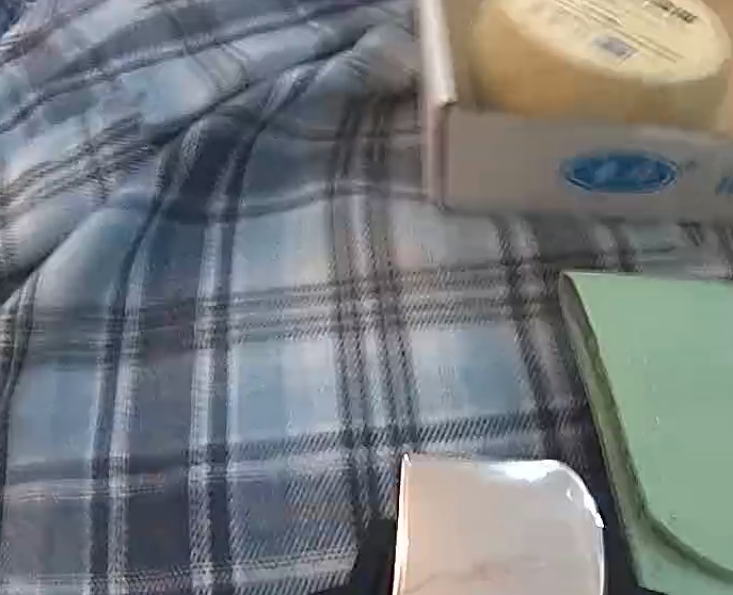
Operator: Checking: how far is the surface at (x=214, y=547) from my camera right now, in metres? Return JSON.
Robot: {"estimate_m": 0.13}
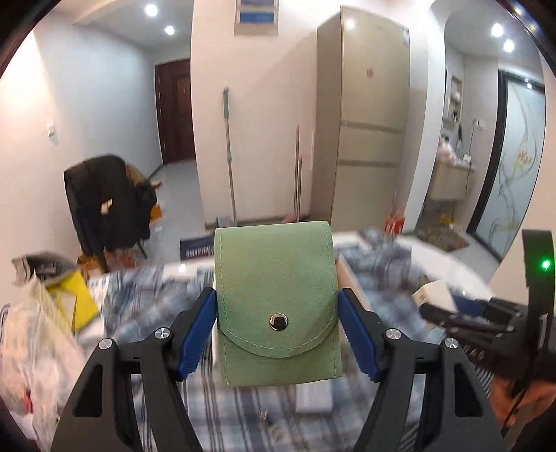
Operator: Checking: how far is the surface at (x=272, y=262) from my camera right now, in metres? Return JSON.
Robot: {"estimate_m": 0.12}
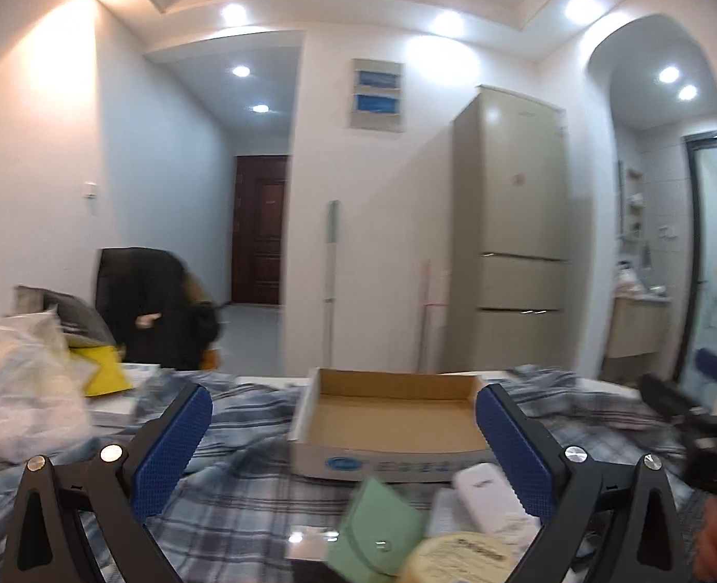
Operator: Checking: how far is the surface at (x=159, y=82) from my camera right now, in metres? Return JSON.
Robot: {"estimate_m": 1.84}
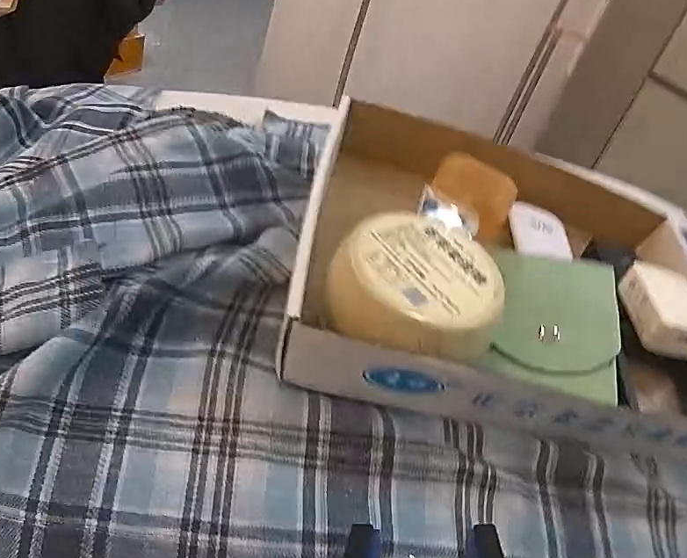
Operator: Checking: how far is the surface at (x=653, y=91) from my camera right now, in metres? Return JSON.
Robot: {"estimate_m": 1.11}
